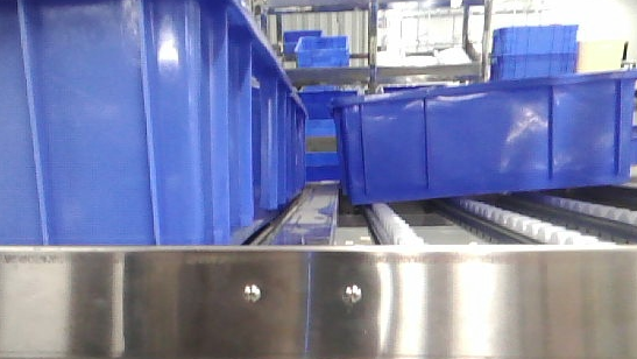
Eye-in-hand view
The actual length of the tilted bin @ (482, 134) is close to 444mm.
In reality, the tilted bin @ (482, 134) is 170mm wide.
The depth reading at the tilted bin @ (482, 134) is 898mm.
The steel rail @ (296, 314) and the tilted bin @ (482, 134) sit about 681mm from each other.
